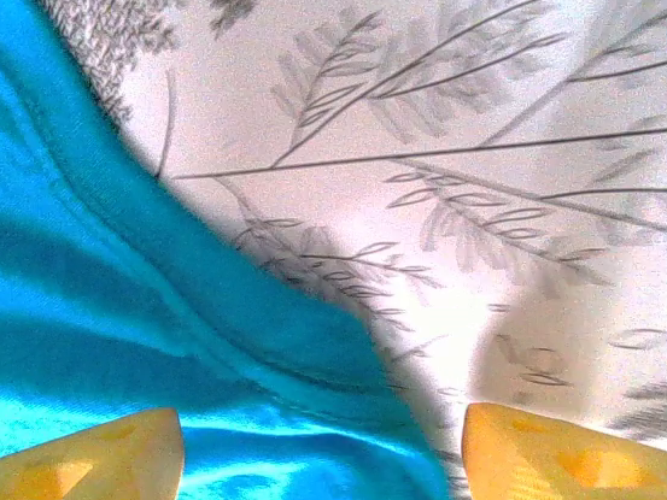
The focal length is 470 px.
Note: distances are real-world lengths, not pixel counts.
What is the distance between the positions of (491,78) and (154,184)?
72mm

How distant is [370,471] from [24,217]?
106 millimetres

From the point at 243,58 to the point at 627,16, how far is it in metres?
0.063

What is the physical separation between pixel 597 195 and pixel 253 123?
0.207ft

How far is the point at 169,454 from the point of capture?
8.6 centimetres

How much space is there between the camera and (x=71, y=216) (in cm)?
11.1

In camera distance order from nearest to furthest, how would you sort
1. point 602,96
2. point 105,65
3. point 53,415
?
1. point 602,96
2. point 105,65
3. point 53,415

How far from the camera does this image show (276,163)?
0.309 feet

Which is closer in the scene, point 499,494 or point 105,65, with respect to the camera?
point 499,494

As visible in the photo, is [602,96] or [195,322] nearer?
[602,96]

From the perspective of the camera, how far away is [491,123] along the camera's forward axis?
0.261ft

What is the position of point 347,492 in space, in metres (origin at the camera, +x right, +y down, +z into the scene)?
(0.003, 0.059, 0.114)

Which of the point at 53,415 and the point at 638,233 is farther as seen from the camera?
the point at 53,415

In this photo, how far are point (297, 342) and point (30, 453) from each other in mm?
53

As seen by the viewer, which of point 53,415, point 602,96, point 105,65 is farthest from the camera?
point 53,415

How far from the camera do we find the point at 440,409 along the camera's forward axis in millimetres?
103

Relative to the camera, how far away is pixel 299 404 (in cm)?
10.5

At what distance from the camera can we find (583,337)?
0.088 m

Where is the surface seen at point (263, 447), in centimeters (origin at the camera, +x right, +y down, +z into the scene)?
(-1.7, 4.9, 11.5)

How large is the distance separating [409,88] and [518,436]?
6.0 centimetres

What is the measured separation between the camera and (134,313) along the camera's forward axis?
0.374 feet

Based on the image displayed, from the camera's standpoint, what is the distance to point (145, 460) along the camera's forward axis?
0.075 m

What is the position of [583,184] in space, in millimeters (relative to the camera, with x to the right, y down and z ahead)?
(41, -11, 79)
